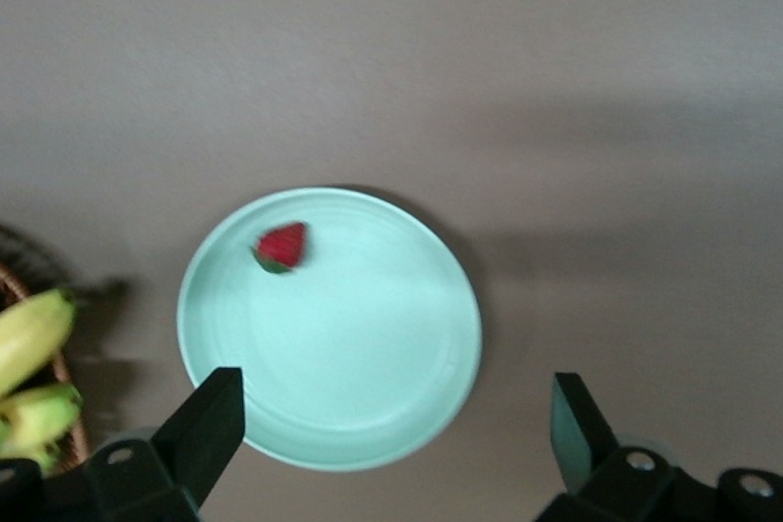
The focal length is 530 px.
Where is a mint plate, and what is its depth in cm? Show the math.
Pixel: (400, 400)
Endpoints: (229, 215), (432, 439)
Apparent size = √((432 − 229)² + (439 − 215)²) = 302 px
Actual size ≈ 20.2 cm
Distance from the camera = focal length × actual size ÷ apparent size = 530 × 20.2 ÷ 302 = 35.5 cm
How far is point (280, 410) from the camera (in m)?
0.371
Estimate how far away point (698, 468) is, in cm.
38.5
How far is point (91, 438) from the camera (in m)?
0.388
